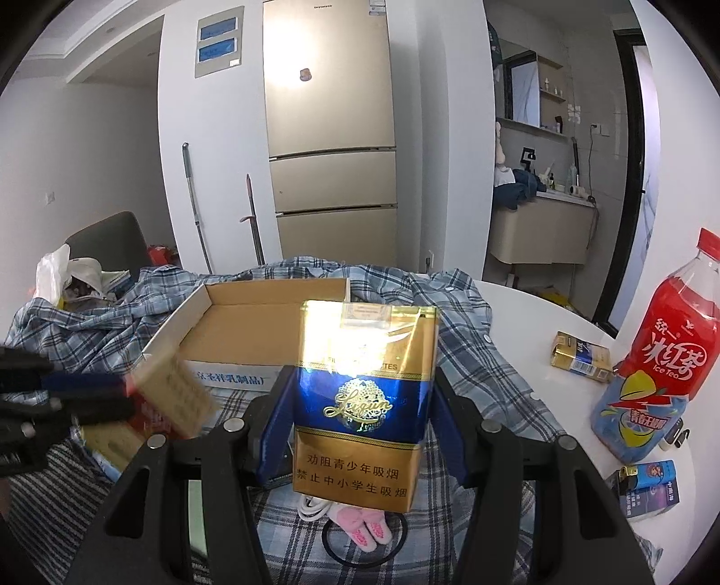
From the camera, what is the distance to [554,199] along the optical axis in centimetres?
111.3

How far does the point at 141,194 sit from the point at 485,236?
11.143 ft

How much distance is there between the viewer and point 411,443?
0.089m

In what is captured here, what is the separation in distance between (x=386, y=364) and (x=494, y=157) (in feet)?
4.436

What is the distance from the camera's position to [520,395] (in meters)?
0.234

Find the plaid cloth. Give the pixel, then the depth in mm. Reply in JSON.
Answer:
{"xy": [473, 360], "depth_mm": 250}

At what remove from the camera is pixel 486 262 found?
175.2cm

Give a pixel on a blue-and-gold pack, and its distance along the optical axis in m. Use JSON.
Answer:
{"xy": [360, 401], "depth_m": 0.096}

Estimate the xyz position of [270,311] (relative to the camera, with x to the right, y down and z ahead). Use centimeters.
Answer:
(-13.0, 1.6, 39.4)

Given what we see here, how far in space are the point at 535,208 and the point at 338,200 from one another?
0.991 metres

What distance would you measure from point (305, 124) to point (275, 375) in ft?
3.411

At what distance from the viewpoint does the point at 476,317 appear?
0.336 meters

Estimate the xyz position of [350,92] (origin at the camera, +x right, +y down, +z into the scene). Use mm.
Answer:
(-33, -821, 867)

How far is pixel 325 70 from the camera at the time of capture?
0.810 metres

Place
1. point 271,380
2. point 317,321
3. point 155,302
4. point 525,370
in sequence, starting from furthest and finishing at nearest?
point 155,302 > point 525,370 > point 271,380 > point 317,321

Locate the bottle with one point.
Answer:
[666, 360]

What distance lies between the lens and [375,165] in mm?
1028

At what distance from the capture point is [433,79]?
1035mm

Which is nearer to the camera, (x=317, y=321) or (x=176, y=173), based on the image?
(x=317, y=321)

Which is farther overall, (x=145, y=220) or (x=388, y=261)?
(x=145, y=220)
